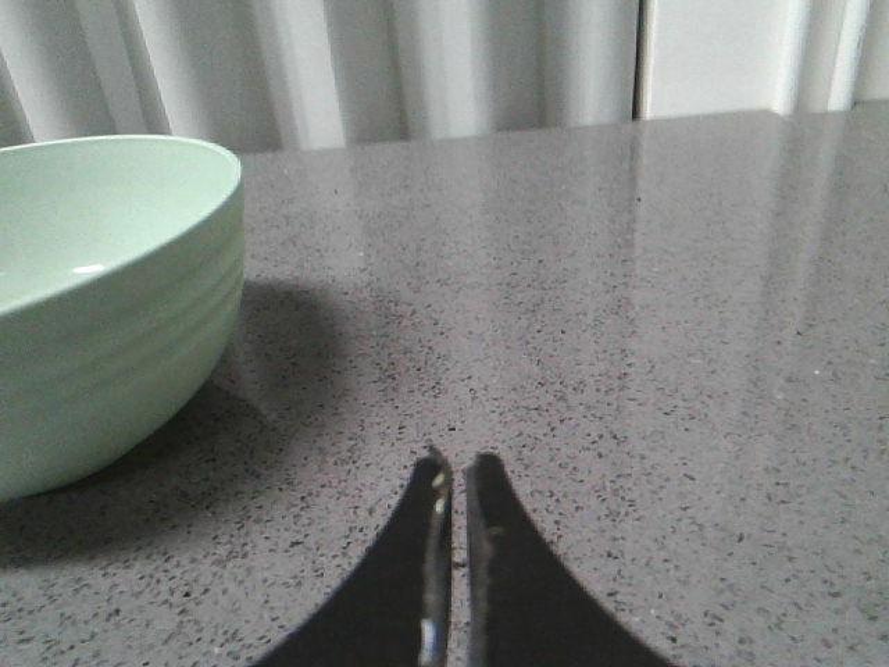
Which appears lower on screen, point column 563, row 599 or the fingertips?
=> point column 563, row 599
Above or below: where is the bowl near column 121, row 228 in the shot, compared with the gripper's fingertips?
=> above
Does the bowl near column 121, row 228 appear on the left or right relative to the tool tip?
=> left
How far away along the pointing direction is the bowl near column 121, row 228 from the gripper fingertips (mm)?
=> 236
